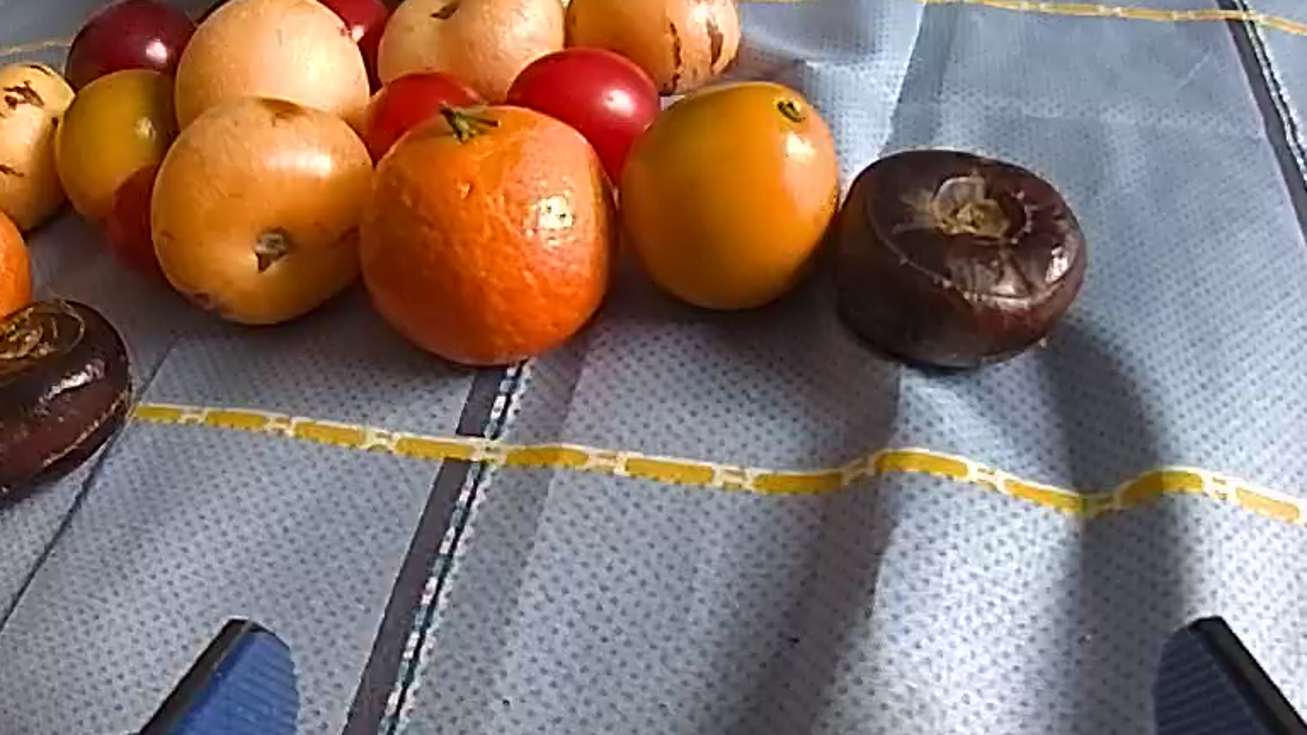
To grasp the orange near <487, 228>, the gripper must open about 4 cm.
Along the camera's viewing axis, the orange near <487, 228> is 16 cm out.
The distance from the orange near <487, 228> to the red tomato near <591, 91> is 5 cm.
